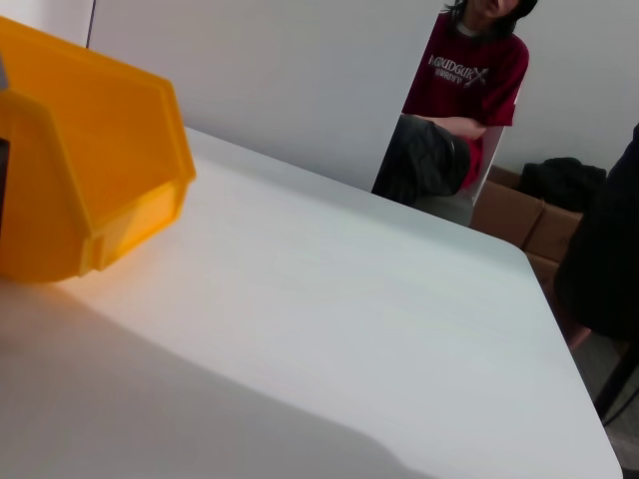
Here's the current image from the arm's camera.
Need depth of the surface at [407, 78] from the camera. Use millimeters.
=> 760 mm.
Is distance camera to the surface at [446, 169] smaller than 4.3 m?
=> Yes.
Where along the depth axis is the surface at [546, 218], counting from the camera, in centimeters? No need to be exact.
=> 255 cm.
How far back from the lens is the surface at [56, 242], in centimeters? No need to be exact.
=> 35 cm.
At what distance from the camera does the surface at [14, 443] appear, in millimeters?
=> 275 mm.
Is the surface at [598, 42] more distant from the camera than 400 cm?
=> No.
